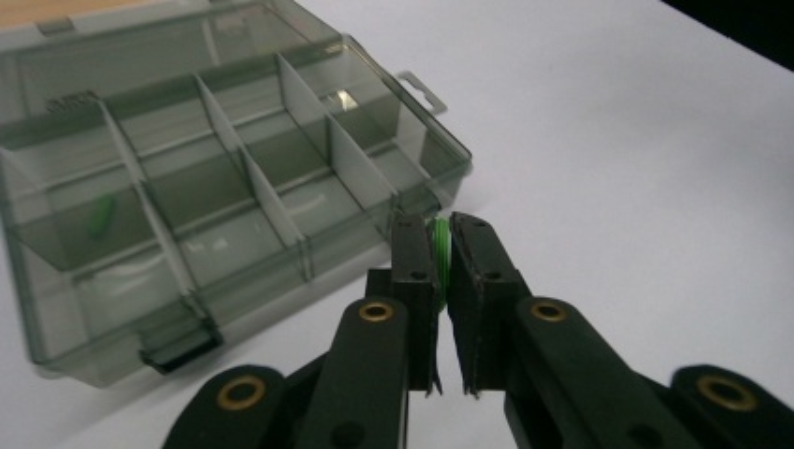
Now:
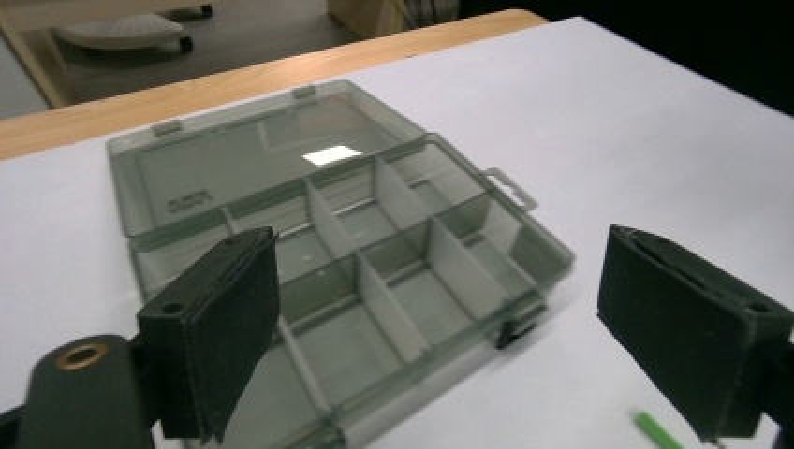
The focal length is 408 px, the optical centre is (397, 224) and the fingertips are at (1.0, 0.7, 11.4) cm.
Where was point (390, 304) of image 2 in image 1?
[270, 196]
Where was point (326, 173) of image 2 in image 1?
[222, 71]
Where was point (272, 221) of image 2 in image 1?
[167, 128]
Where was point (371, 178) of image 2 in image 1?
[279, 84]
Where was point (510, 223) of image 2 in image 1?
[418, 128]
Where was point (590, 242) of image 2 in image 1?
[507, 158]
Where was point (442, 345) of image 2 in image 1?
[320, 234]
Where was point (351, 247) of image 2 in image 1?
[236, 143]
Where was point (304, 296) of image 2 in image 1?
[190, 194]
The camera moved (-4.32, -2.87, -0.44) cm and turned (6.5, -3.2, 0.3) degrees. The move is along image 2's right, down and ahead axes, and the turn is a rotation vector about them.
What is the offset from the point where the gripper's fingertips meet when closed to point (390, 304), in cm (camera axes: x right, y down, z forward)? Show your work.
Match in image 1: (270, 196)
Lens distortion: small
Corrected for the turn = (270, 196) rotated by (-6.5, 3.2, -0.3) degrees = (295, 243)
Shift in x = 295 - 390 = -95 px
Pixels from centre = 295 - 397 = -102 px
Depth = (focal length * move right - pixels from centre * move ahead) / shift = (408 * (-4.32) - (-102) * (-0.44)) / (-95) = (-1762.56 - 44.88) / (-95) = -1807.44 / (-95) = 19.0 cm
Right of the camera = (x - centre x) * depth / focal length = (390 - 397) * 19.0 / 408 = -0.3 cm
Down from the camera = (y - centre y) * depth / focal length = (304 - 224) * 19.0 / 408 = 3.7 cm
Offset = (right, down, depth) - fingertips = (-0.3, 3.7, 19.0) - (1.0, 0.7, 11.4) = (-1.3, 3.0, 7.6) cm
Between the fingers? no
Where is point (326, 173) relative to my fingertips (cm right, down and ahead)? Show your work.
Match in image 1: (222, 71)
Lens distortion: small
Corrected for the turn = (222, 71) rotated by (-6.5, 3.2, -0.3) degrees = (253, 125)
Shift in x = 253 - 326 = -73 px
Pixels from centre = 253 - 397 = -144 px
Depth = (focal length * move right - pixels from centre * move ahead) / shift = (408 * (-4.32) - (-144) * (-0.44)) / (-73) = (-1762.56 - 63.36) / (-73) = -1825.92 / (-73) = 25.0 cm
Right of the camera = (x - centre x) * depth / focal length = (326 - 397) * 25.0 / 408 = -4.4 cm
Down from the camera = (y - centre y) * depth / focal length = (173 - 224) * 25.0 / 408 = -3.1 cm
Offset = (right, down, depth) - fingertips = (-4.4, -3.1, 25.0) - (1.0, 0.7, 11.4) = (-5.4, -3.8, 13.6) cm
Between the fingers? no
